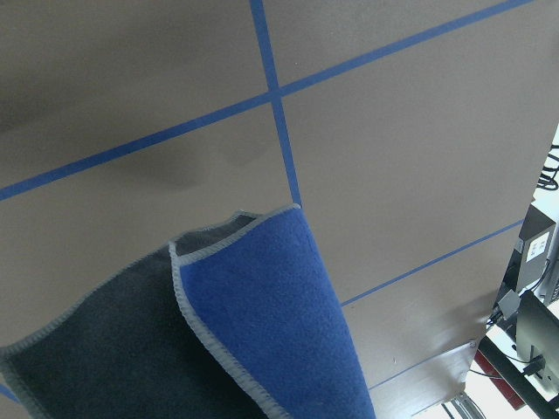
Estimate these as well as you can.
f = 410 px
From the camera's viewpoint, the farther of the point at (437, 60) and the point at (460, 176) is the point at (460, 176).
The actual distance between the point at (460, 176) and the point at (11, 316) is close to 564 mm.
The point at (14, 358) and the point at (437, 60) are 430 mm apart.
